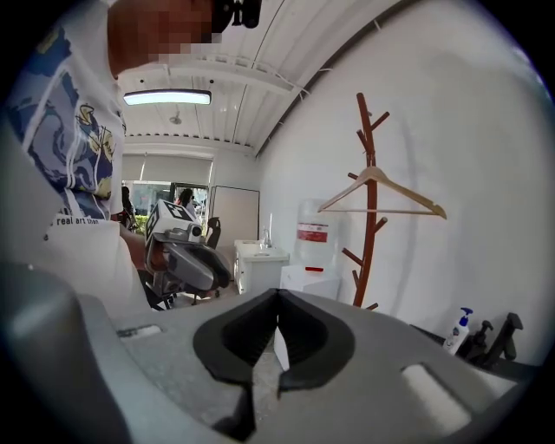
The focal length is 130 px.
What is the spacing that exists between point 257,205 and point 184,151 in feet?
7.779

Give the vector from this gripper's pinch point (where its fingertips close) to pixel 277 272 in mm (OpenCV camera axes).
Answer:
(7, 493, 1255)

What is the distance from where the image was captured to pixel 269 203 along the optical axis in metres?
2.229

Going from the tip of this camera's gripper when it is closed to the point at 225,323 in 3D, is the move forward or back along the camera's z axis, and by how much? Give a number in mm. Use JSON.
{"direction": "back", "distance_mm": 54}

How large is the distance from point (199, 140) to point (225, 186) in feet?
5.018

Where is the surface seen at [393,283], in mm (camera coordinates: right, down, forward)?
(535, 282, 456)

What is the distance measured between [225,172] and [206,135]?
40.48 inches

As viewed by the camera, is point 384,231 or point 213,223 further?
point 213,223

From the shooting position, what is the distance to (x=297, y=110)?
149.3cm

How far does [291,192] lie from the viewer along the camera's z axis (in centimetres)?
150.8

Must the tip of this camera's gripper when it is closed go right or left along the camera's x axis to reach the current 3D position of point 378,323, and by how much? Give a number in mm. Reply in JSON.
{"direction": "right", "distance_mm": 56}

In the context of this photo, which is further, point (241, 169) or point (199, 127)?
point (241, 169)

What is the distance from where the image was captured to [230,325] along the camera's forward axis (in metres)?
0.053

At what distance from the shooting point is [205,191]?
2.900m

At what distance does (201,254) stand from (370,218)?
47.4 cm

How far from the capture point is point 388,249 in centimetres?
50.4

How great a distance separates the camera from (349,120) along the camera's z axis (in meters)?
0.754

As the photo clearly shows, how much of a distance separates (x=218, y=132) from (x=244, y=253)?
2.811 m

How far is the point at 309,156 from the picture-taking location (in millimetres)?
1226

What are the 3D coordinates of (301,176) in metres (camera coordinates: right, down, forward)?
(0.250, -0.491, 1.342)

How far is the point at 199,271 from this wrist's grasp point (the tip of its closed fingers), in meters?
0.092

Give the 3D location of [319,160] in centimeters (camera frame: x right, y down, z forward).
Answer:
(37.0, -54.7, 107.0)

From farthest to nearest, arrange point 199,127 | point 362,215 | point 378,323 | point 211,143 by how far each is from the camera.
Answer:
point 211,143
point 199,127
point 362,215
point 378,323

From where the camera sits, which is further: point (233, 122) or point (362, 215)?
point (233, 122)

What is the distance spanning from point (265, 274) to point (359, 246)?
0.975m

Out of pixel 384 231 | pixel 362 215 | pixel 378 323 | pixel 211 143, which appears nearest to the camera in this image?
pixel 378 323

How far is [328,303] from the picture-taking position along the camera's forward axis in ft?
0.242
